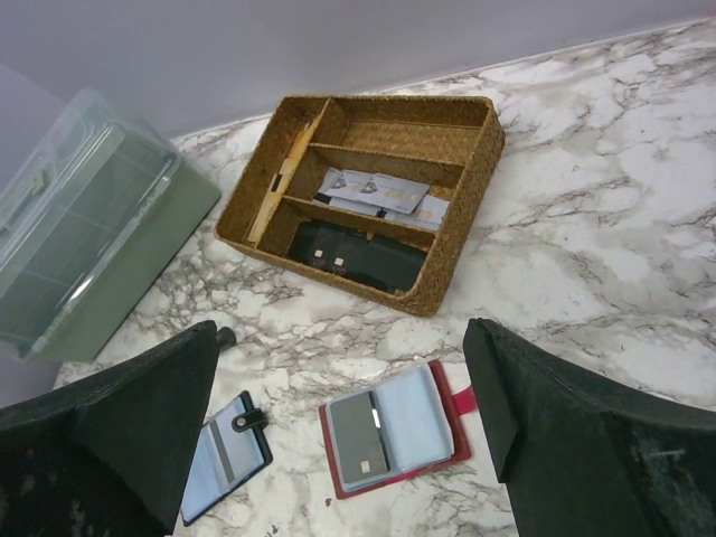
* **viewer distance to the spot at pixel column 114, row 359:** 76.3 centimetres
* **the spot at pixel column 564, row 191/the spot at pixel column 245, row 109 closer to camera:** the spot at pixel column 564, row 191
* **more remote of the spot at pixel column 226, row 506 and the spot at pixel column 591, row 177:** the spot at pixel column 226, row 506
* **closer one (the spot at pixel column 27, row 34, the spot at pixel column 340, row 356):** the spot at pixel column 340, row 356
